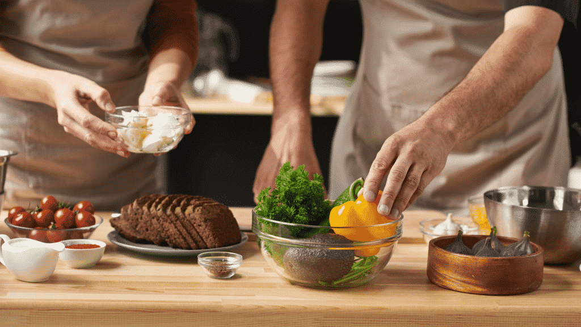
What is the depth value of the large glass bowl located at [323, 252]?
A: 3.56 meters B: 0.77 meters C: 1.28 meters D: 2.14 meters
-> C
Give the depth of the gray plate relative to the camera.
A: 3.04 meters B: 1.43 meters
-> B
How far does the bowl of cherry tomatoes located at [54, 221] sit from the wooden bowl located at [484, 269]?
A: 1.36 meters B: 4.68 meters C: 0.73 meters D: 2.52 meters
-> C
